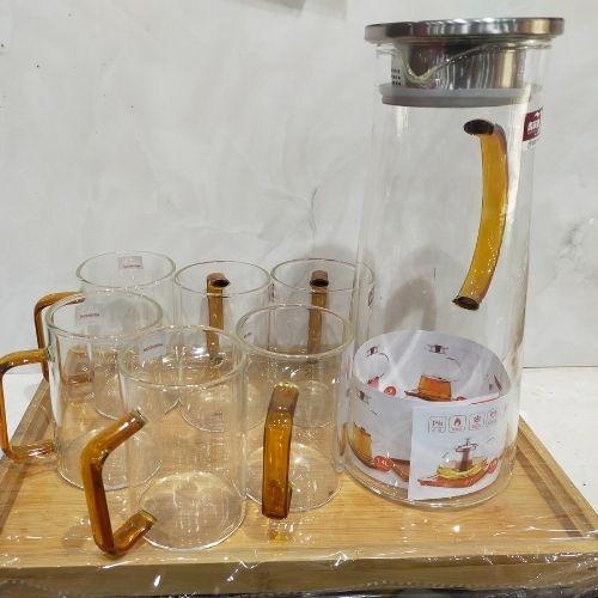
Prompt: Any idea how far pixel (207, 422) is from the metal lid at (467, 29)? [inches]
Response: Close to 10.0 inches.

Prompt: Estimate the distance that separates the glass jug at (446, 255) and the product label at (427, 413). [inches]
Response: About 4.3 inches.

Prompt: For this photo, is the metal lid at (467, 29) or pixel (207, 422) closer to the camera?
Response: That's the metal lid at (467, 29).

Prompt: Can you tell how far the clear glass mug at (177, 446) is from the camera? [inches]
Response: The clear glass mug at (177, 446) sits about 23.2 inches away.

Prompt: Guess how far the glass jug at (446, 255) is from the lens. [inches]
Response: About 24.2 inches from the camera.

